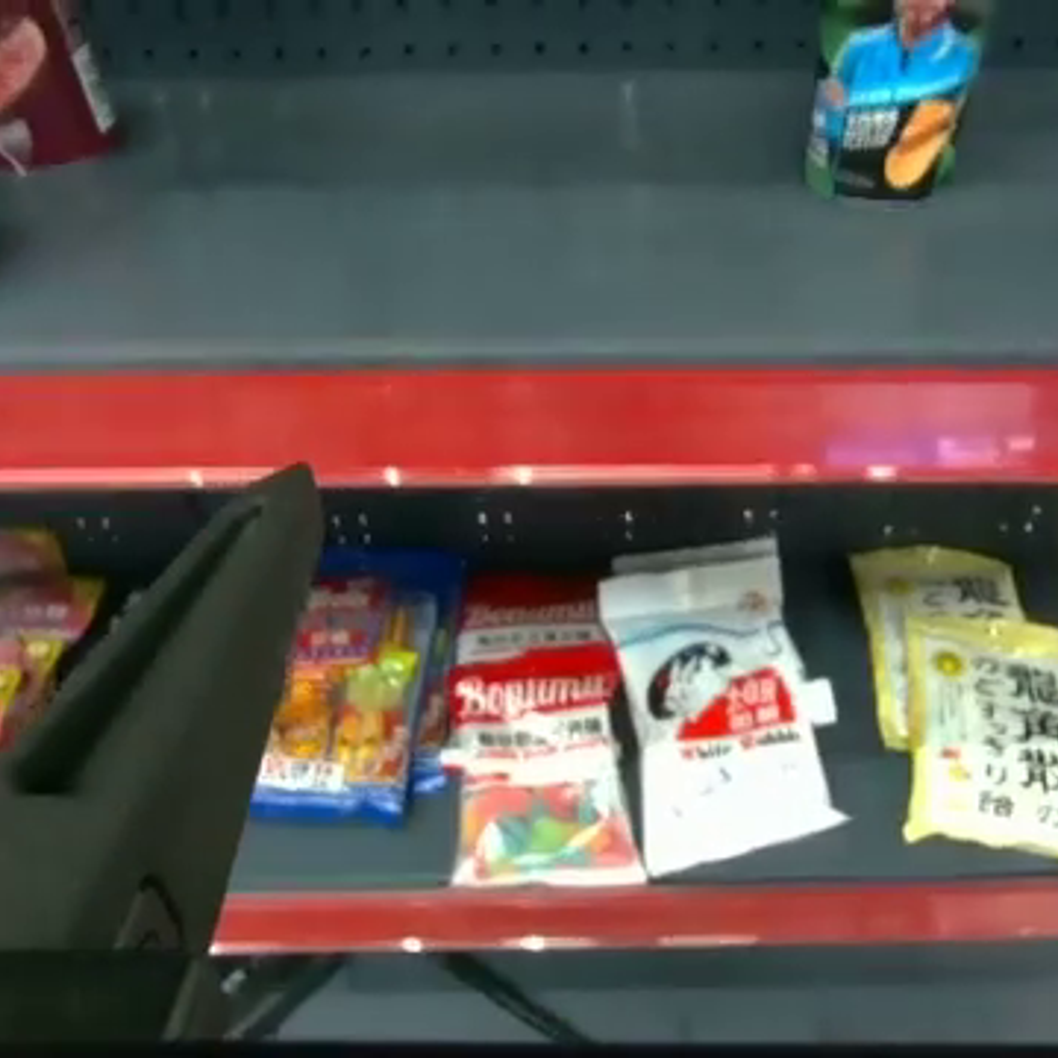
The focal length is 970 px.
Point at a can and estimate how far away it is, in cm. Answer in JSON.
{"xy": [897, 69], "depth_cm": 38.7}
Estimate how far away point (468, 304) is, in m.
0.370
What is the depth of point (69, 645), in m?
0.758
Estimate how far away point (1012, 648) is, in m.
0.748
